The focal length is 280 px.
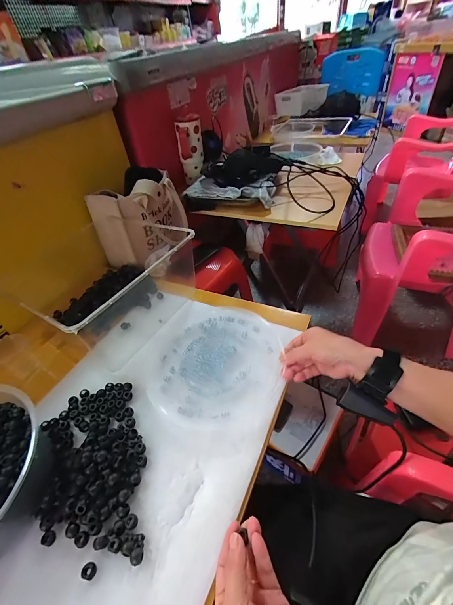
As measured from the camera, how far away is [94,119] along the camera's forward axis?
793mm

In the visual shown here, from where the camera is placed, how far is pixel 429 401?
368 millimetres

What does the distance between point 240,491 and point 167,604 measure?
0.139m

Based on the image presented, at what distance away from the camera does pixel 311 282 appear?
137.9cm

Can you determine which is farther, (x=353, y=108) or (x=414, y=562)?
(x=353, y=108)

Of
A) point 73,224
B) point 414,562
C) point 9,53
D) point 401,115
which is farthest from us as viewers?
point 401,115

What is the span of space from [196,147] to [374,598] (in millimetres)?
1172

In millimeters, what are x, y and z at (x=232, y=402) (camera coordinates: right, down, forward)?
(10, 165, 463)

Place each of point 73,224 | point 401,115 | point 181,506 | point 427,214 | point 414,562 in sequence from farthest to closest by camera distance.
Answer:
point 401,115 > point 427,214 > point 73,224 > point 181,506 > point 414,562

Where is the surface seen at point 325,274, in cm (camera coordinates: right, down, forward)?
(49.7, -13.8, 140.3)

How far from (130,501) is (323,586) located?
26.4 cm

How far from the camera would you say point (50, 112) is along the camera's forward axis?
71.7cm

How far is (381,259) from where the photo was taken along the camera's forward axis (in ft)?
3.294

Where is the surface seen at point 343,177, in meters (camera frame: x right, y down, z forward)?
(0.391, -0.416, 0.933)

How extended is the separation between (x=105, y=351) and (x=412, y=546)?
1.842 feet

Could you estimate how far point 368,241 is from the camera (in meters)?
1.094

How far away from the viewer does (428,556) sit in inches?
12.18

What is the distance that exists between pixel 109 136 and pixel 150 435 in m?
0.861

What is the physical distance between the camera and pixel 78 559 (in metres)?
0.345

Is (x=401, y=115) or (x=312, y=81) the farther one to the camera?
(x=401, y=115)

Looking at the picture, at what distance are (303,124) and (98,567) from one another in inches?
69.51

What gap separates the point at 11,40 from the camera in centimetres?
187.1

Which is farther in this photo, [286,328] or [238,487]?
[286,328]
